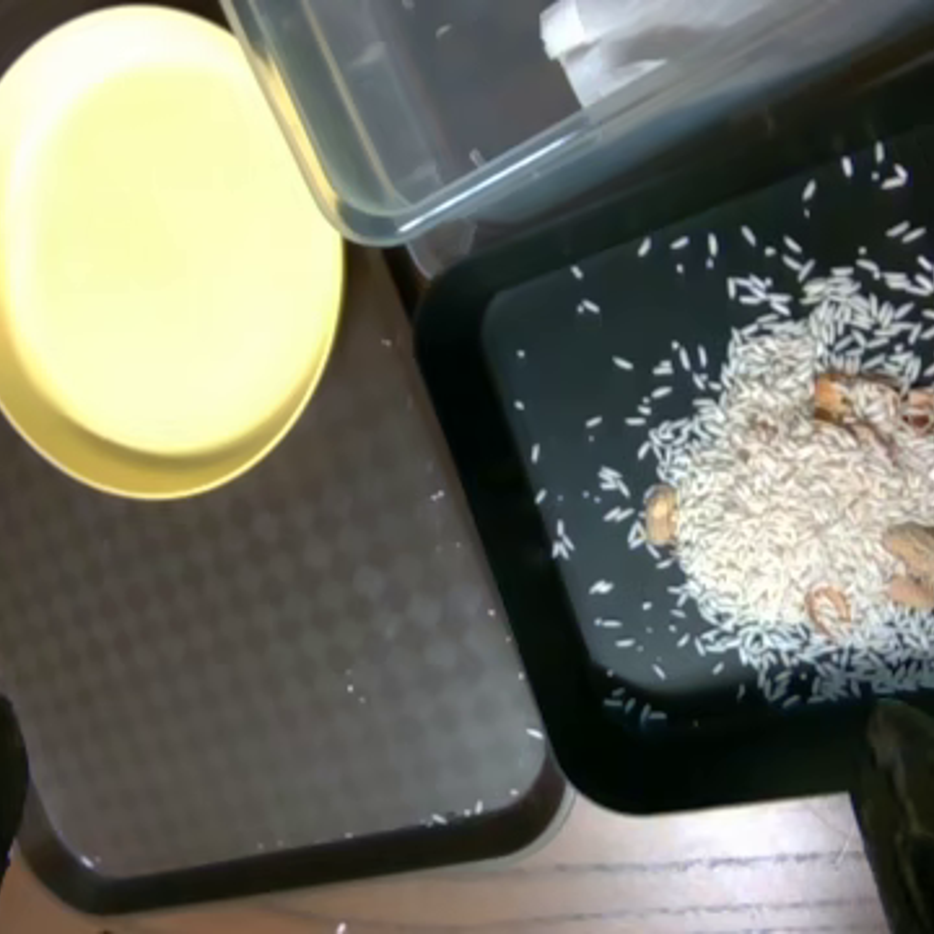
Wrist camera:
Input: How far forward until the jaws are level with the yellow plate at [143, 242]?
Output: 10.8 inches
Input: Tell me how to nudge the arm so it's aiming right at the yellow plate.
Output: left: 4.6 inches, up: 0.4 inches
